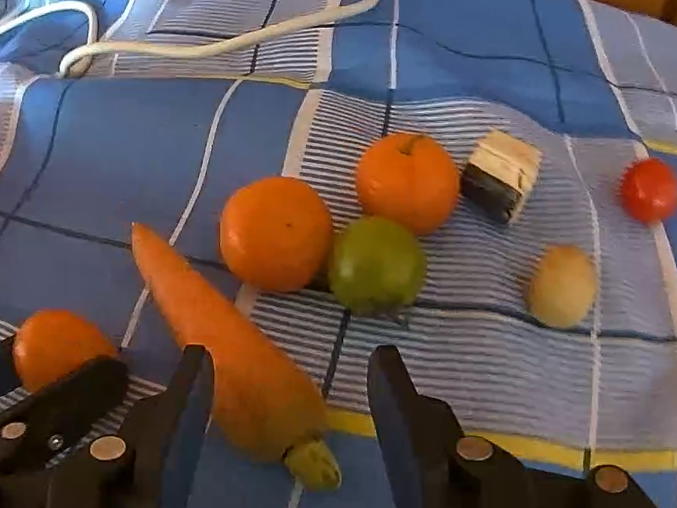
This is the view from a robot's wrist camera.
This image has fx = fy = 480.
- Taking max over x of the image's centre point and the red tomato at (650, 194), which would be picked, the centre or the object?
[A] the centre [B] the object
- B
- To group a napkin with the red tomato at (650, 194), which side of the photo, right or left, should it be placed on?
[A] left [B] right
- B
